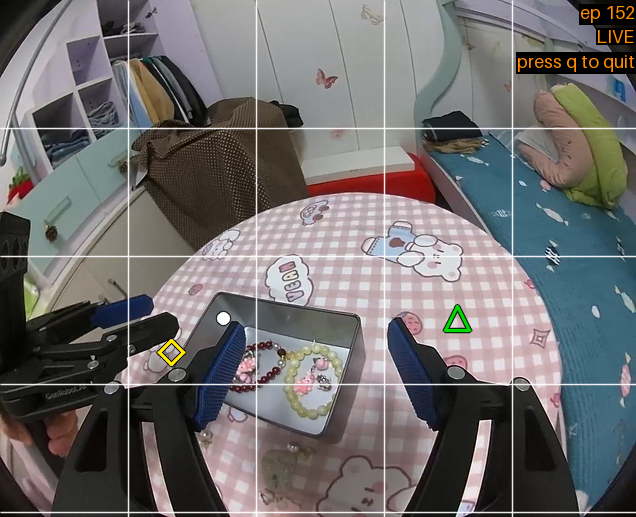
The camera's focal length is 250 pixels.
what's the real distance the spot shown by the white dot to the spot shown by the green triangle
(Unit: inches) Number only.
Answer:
9.6
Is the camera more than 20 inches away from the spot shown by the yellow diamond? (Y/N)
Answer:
N
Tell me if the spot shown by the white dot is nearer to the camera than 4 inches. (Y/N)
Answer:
N
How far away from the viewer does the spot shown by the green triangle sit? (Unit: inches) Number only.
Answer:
8.7
